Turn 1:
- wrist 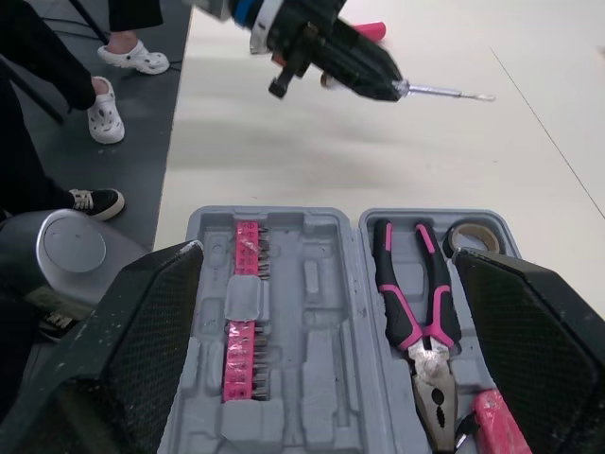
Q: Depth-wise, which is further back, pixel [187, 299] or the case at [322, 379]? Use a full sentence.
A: Depth comparison of pixel [187, 299] and the case at [322, 379]: the farther is the case at [322, 379].
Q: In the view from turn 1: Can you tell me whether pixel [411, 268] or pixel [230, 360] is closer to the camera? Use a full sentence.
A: Depth-wise, of pixel [411, 268] and pixel [230, 360], the nearer is pixel [230, 360].
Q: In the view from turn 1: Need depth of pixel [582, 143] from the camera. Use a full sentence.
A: The distance from the camera to pixel [582, 143] is 39.0 cm.
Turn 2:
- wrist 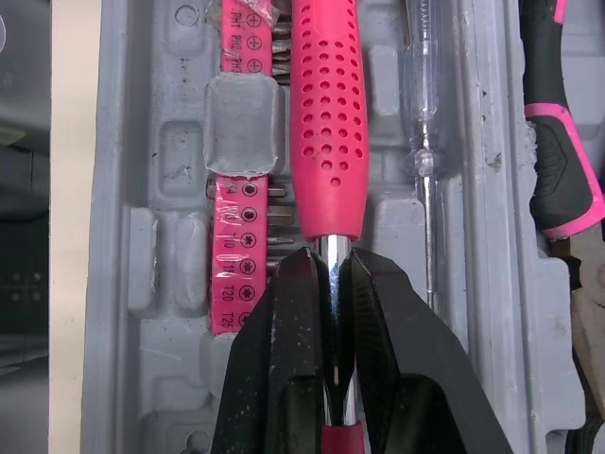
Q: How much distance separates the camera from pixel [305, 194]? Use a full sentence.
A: In camera coordinates, pixel [305, 194] has a depth of 10.2 cm.
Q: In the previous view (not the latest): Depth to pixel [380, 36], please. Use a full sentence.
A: In camera coordinates, pixel [380, 36] has a depth of 46.1 cm.
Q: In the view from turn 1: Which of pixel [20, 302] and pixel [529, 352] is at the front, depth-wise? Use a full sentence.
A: Of pixel [20, 302] and pixel [529, 352], the shallower in depth is pixel [529, 352].
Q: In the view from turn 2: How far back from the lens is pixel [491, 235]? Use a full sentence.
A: The distance between the lens and pixel [491, 235] is 11.0 cm.
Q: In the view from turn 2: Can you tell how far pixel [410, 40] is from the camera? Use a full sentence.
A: Looking through the camera, pixel [410, 40] is about 12.2 cm away.
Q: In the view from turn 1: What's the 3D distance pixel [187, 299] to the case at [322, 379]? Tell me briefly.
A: Straight-line distance, pixel [187, 299] to the case at [322, 379]: 15.1 cm.
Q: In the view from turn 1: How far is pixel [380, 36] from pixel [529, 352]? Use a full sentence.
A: Taking depth into account, pixel [380, 36] and pixel [529, 352] are 47.6 cm apart.
